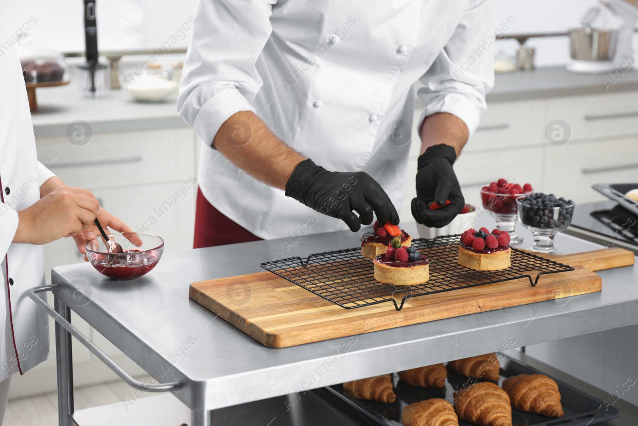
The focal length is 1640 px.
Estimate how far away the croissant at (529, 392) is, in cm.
252.9
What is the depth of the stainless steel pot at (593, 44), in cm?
519.5
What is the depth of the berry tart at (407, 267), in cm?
240.5
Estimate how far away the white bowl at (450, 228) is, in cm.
270.4
